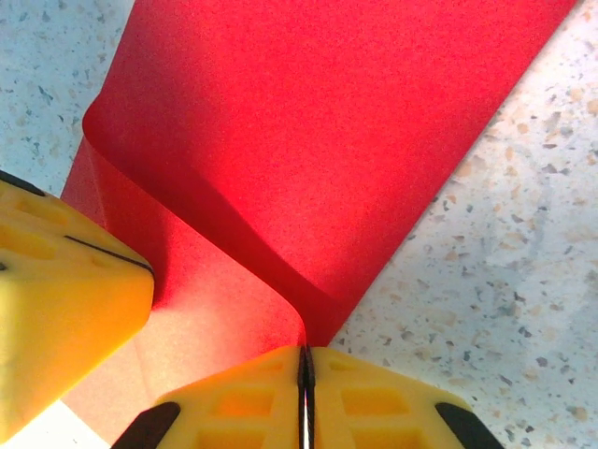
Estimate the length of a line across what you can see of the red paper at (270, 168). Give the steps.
Physical size ~ 9.4 cm
Edge pixels: (116, 57), (390, 255)
Apparent size = sqrt((390 - 116)**2 + (255 - 57)**2) = 338 px
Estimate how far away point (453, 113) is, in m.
0.080
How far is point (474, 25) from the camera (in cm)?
7.6
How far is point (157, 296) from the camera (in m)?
0.108
